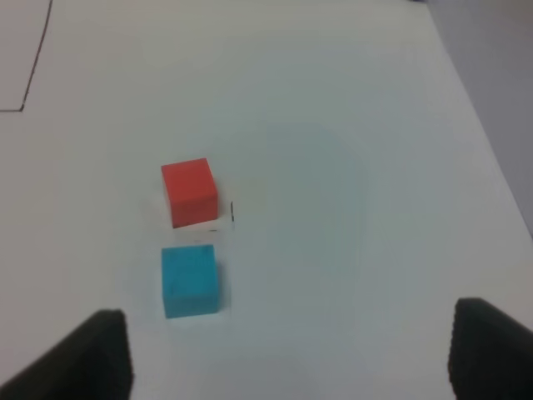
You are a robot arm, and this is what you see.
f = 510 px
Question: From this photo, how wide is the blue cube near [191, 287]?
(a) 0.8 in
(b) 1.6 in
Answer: (b) 1.6 in

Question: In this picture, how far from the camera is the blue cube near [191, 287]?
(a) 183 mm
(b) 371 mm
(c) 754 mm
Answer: (b) 371 mm

